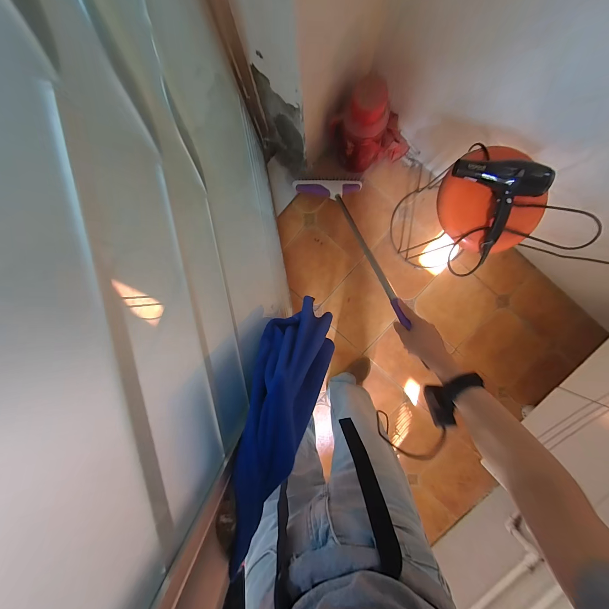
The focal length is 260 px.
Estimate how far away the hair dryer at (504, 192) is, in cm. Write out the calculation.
Edge pixels: (476, 161), (476, 269)
Physical size ≈ 28.4 cm
Size in the image = 269 - 161 = 108 px
Depth = focal length × physical size / size in the image = 260 × 28.4 / 108 = 68.4 cm
